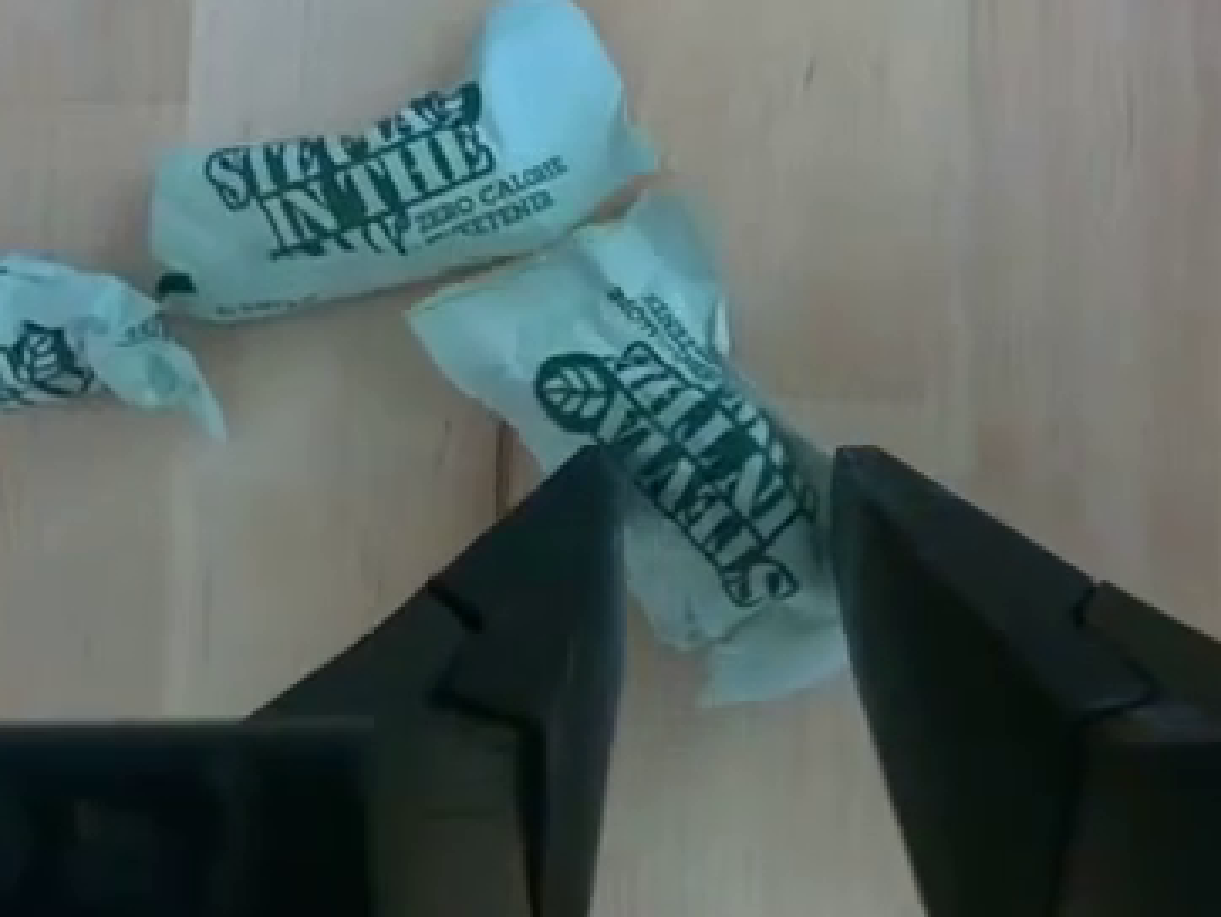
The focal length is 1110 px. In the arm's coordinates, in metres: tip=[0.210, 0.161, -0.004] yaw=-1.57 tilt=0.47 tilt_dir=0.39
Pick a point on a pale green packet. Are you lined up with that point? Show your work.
Pale green packet: pixel (581, 338)
Spot straight below the gripper: (754, 502)
Error right in the picture ≈ -0.017 m
Error up in the picture ≈ 0.016 m
Picture right, in the arm's axes = (cos(yaw), sin(yaw)) = (cos(-1.57), sin(-1.57)) = (0.001, -1.000)
Picture up, in the arm's axes = (-sin(yaw), cos(yaw)) = (1.000, 0.001)
Move = error right × picture right + error up × picture up = -0.017 × (0.001, -1.000) + 0.016 × (1.000, 0.001) = (0.016, 0.017) m
Target = tip + move = (0.210, 0.161) + (0.016, 0.017) = (0.226, 0.178) m
Distance to move = √(0.016² + 0.017²) = 0.023 m
Lined up (within 0.02 m)? 0.023 ≥ 0.02, so no
